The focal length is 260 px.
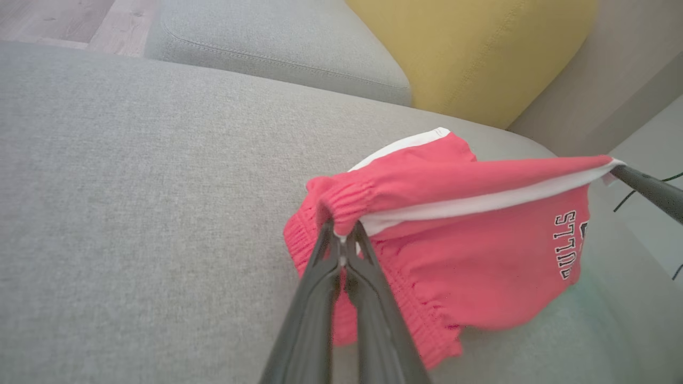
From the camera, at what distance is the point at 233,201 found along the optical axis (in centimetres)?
19.2

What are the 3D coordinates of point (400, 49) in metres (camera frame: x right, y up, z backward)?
(0.170, 0.440, -0.735)

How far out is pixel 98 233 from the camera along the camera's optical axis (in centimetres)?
14.8

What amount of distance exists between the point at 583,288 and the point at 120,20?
5.224 ft

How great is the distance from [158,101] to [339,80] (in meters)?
0.375

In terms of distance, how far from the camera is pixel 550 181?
177mm

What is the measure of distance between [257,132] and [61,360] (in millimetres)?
205

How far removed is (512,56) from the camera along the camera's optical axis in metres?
0.554

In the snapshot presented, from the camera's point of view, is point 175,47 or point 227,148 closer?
point 227,148

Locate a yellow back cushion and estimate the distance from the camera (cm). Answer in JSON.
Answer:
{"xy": [480, 48], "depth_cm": 55.0}

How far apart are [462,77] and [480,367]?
61.1 cm

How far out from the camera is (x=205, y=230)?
0.563ft

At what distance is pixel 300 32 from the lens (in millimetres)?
525

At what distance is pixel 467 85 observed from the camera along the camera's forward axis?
604mm

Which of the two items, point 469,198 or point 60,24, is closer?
point 469,198

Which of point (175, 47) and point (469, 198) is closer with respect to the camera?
point (469, 198)

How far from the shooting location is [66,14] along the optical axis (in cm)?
89.0

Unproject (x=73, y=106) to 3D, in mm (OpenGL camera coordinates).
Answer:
(-218, 79, -201)
